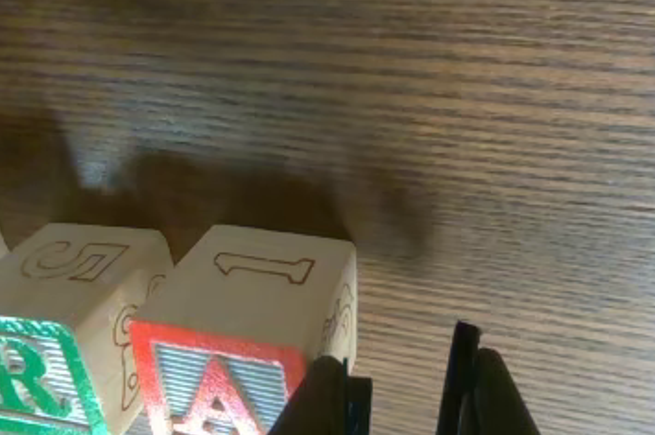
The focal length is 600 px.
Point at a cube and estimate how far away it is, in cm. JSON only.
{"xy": [34, 323], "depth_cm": 10.1}
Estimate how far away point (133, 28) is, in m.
0.11
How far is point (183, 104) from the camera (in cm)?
11.1
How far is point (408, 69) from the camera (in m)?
0.10
